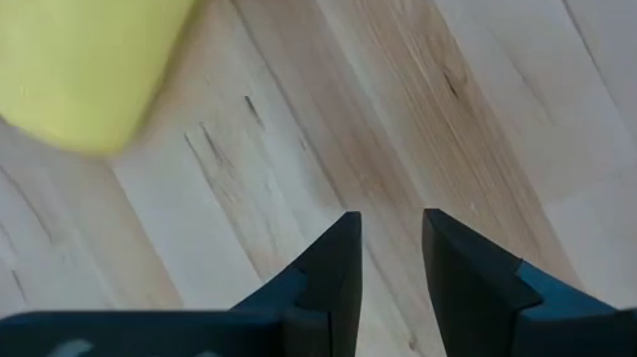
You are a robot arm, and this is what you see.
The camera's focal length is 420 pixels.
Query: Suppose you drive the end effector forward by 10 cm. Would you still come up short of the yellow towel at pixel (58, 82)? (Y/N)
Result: N
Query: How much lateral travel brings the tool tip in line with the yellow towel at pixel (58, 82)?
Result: It comes to 14 cm left.
